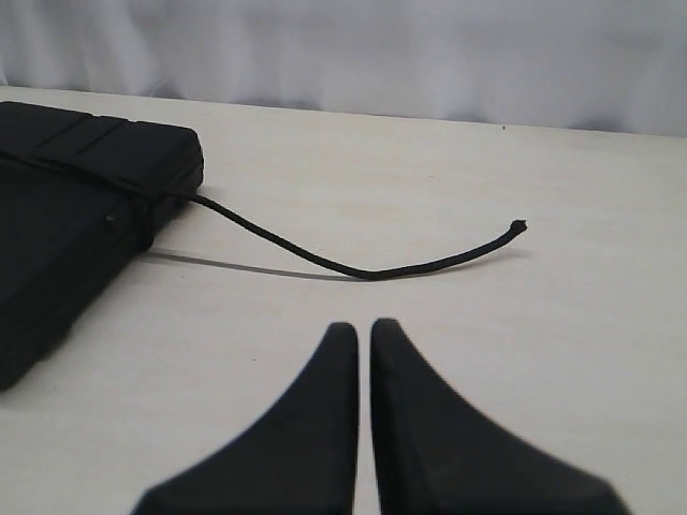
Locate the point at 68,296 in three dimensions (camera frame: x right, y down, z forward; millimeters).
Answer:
(-188, 42, 366)

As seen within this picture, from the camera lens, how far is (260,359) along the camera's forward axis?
35.8cm

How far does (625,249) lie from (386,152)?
27.3cm

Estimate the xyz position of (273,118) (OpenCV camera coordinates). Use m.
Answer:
(-0.093, -0.157, 0.705)

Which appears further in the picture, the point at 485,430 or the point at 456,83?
the point at 456,83

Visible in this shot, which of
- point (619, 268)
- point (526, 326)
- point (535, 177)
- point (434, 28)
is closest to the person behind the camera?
point (526, 326)

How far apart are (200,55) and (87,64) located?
0.17m

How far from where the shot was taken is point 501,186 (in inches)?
22.39

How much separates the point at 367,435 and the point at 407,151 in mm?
392

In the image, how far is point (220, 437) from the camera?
1.017ft

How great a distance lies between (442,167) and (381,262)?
197mm

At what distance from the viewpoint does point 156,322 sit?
38.4 cm

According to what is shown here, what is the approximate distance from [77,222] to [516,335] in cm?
32.6

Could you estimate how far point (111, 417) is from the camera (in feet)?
1.04

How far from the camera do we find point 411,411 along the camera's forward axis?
7.6 centimetres

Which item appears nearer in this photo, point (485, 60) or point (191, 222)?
point (191, 222)

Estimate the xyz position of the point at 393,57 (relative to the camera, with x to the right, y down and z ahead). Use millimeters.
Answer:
(66, -234, 694)

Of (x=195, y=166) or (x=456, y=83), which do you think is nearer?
(x=195, y=166)

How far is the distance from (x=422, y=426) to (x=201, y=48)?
73.1 centimetres

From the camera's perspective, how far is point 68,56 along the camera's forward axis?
29.42 inches

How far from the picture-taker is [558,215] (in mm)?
523

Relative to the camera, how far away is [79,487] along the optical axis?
0.28 meters

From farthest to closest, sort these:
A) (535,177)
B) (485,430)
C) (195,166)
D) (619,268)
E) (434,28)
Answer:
1. (434,28)
2. (535,177)
3. (195,166)
4. (619,268)
5. (485,430)
